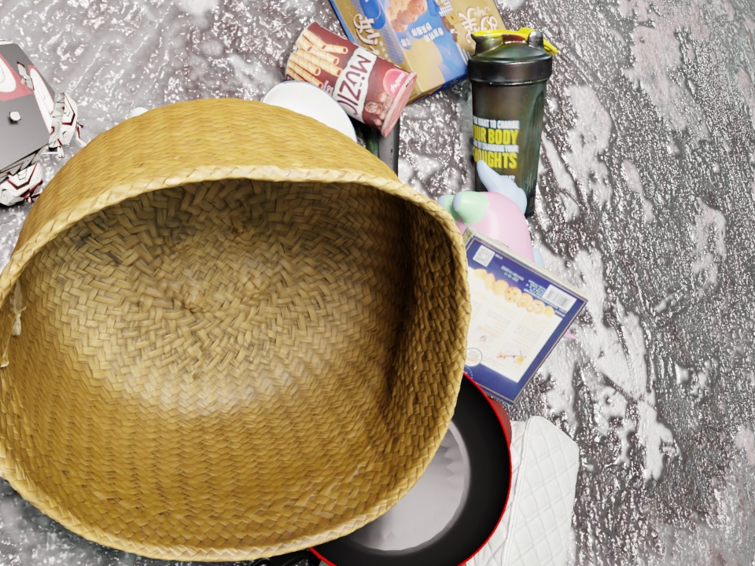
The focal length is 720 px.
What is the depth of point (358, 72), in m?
0.713
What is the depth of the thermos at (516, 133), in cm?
85.4
